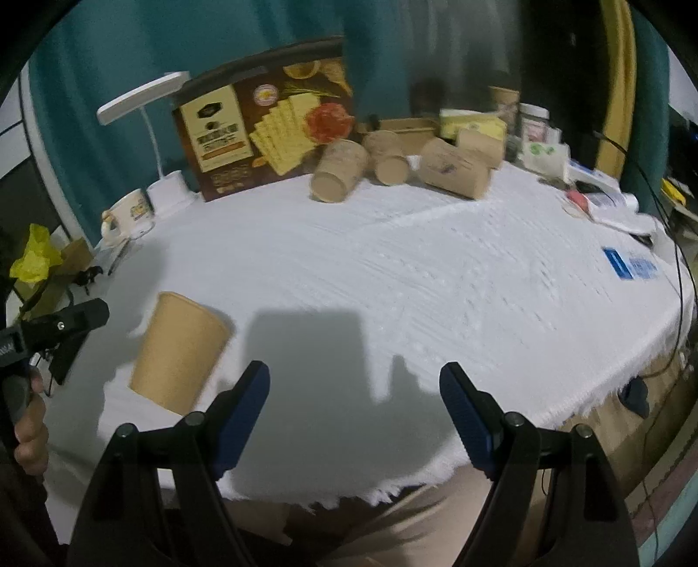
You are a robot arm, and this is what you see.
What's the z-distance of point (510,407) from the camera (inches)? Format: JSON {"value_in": 6}
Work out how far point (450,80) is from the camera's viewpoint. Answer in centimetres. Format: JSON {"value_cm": 44}
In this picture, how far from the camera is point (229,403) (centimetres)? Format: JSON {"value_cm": 8}
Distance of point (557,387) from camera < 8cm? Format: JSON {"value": false}
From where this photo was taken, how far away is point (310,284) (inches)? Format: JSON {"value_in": 10}
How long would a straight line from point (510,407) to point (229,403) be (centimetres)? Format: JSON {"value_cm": 17}
